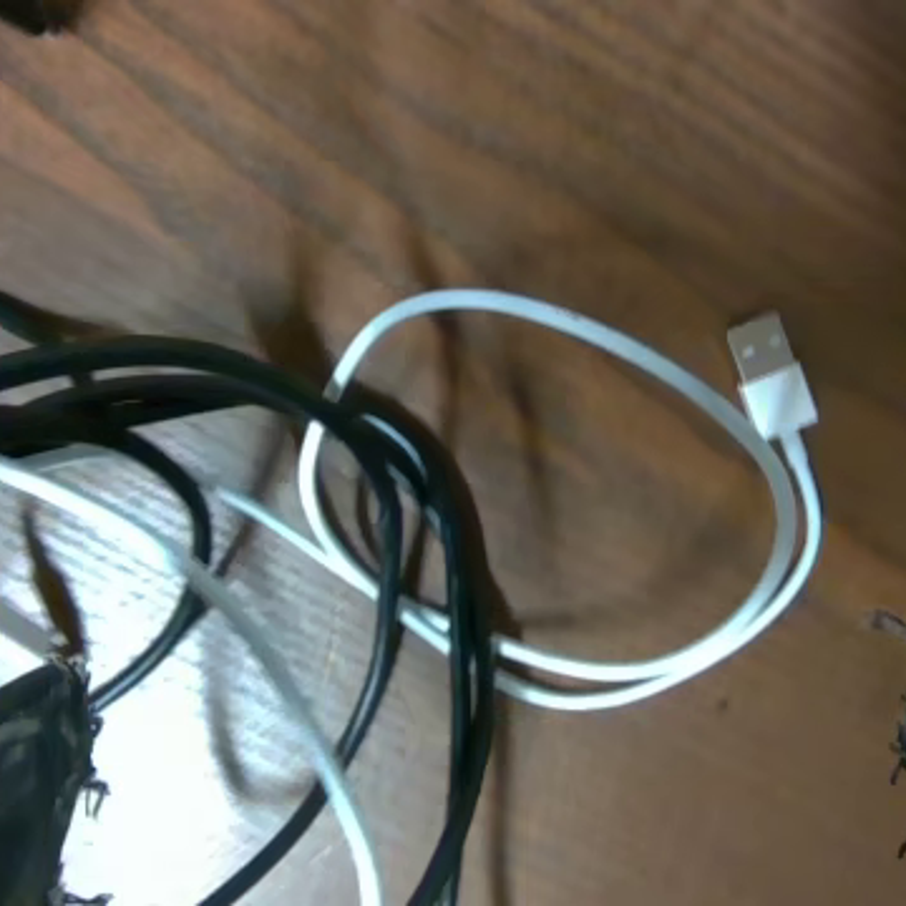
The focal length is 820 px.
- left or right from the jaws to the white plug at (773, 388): right
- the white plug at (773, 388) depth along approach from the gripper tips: 10cm
